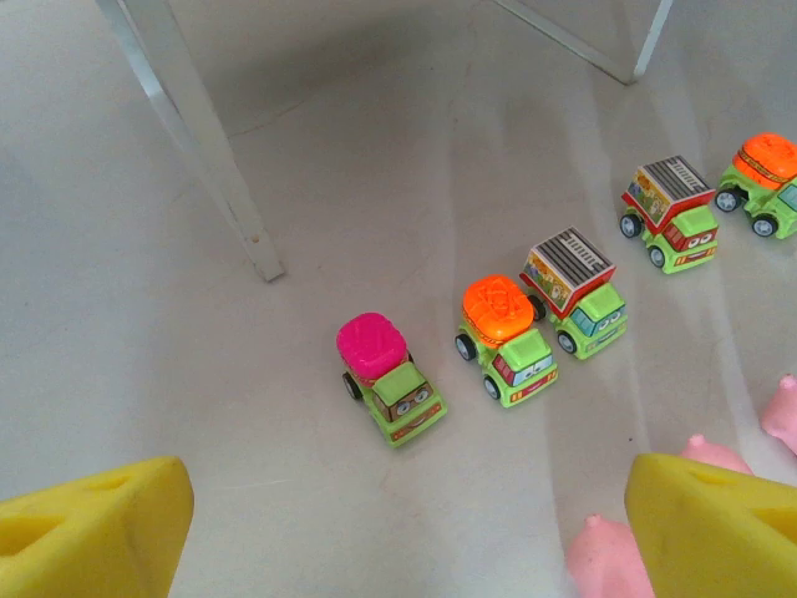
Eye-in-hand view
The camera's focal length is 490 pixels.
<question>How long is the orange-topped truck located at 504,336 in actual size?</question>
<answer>Best guess, 0.055 metres.</answer>
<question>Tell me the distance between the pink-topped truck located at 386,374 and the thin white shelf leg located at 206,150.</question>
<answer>approx 0.113 metres</answer>
